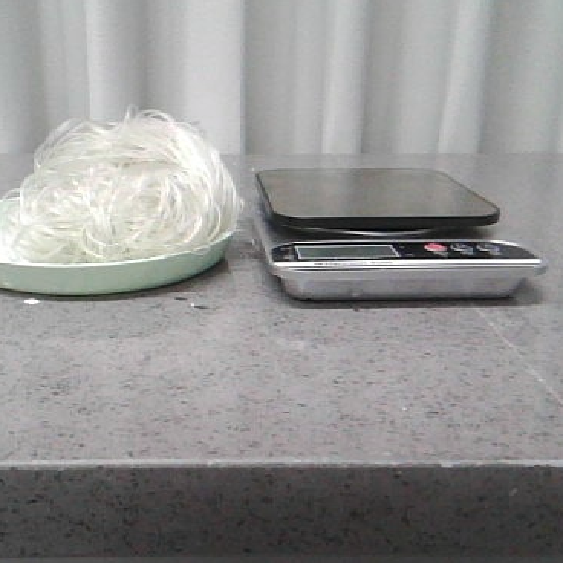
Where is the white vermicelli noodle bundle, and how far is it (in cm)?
(138, 184), 41.4 cm
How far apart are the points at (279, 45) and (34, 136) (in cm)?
30.6
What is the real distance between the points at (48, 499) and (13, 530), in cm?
1.9
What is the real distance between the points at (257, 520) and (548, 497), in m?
0.102
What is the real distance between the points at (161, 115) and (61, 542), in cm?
73.2
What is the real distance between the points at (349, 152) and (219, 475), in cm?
66.4
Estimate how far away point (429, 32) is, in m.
0.860
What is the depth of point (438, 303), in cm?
39.6
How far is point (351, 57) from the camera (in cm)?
80.8
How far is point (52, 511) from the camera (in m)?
0.265
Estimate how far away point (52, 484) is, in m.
0.261
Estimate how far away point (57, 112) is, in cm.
91.3
